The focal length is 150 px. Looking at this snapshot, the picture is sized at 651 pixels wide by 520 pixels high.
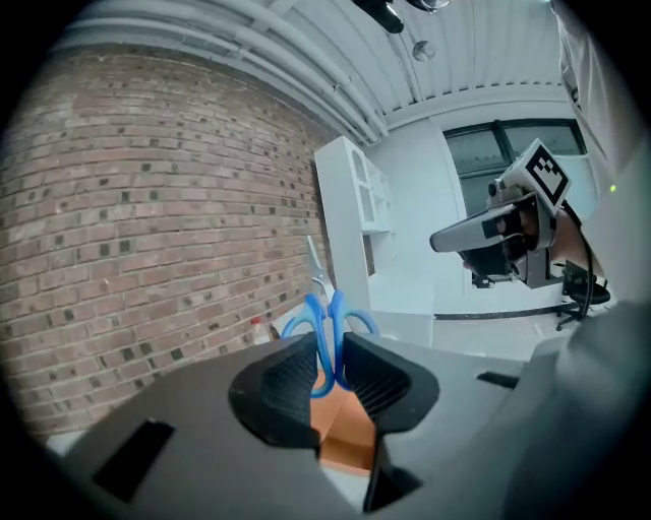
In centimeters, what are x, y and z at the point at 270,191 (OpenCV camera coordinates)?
(-31.8, -37.5, 77.8)

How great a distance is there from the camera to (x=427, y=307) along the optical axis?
80.9cm

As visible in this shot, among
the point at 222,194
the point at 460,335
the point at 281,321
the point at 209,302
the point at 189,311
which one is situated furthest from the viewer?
the point at 460,335

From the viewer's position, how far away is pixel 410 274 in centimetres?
187.7

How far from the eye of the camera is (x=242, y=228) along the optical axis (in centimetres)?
64.8

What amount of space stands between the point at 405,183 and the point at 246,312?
2152mm

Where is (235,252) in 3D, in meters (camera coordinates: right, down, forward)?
(-0.405, -0.030, 0.616)

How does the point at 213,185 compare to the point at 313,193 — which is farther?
the point at 313,193

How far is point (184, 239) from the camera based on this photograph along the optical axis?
0.452 m

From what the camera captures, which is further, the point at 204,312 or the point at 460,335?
the point at 460,335

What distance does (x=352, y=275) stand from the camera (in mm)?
992

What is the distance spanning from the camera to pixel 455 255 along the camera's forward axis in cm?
156.8

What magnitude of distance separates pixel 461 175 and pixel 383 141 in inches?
47.70

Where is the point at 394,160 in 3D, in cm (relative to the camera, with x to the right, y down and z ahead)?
(89.2, -132.7, 176.9)

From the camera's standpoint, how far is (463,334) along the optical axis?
1.318 metres

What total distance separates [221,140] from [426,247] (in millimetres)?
2163

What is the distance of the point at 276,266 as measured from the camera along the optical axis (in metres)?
0.782

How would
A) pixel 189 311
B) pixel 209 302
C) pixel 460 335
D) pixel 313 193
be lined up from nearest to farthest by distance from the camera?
pixel 189 311, pixel 209 302, pixel 313 193, pixel 460 335

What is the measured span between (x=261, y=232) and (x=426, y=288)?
4.037ft

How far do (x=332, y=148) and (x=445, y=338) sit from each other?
2.162 meters

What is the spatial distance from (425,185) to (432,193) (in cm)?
13.6

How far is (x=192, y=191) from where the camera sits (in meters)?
0.471

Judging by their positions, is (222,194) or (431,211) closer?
(222,194)
